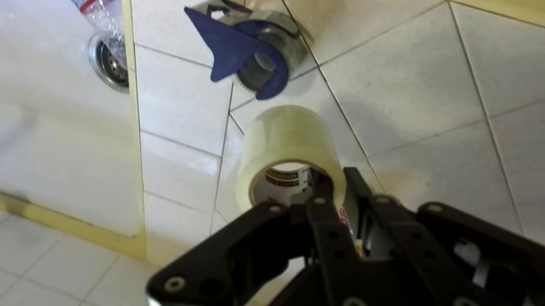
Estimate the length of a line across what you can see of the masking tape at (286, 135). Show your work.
Actual span: about 4.8 cm
Edges: (241, 159), (337, 156)
Apparent span = sqrt((337 - 241)^2 + (159 - 156)^2) = 96 px
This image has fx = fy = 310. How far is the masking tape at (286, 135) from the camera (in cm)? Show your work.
Distance from the camera = focal length * actual span / apparent span = 310 * 4.8 / 96 = 15.5 cm
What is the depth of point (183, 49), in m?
0.308
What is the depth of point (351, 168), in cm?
16.5
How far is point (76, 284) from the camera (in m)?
0.507
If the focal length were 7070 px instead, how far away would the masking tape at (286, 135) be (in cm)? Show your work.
Distance from the camera = focal length * actual span / apparent span = 7070 * 4.8 / 96 = 353.5 cm
